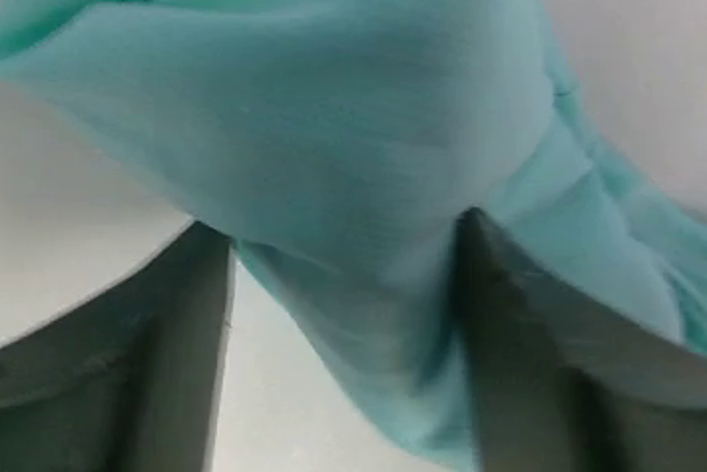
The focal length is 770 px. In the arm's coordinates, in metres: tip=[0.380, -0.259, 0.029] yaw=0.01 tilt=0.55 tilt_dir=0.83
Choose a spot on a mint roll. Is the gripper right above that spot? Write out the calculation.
Mint roll: at (307, 32)
Spot straight below the gripper: (340, 223)
Error right in the picture ~ -0.013 m
Error up in the picture ~ 0.049 m
Picture right, in the arm's axes = (cos(yaw), sin(yaw)) = (cos(0.01), sin(0.01)) = (1.000, 0.010)
Picture up, in the arm's axes = (-sin(yaw), cos(yaw)) = (-0.010, 1.000)
Move = error right * picture right + error up * picture up = -0.013 * (1.000, 0.010) + 0.049 * (-0.010, 1.000) = (-0.013, 0.049) m
Goal = tip + move = (0.380, -0.259) + (-0.013, 0.049) = (0.367, -0.210) m
Distance to move = sqrt((-0.013)**2 + 0.049**2) = 0.051 m
Lined up (within 0.02 m)? 0.051 >= 0.02, so no
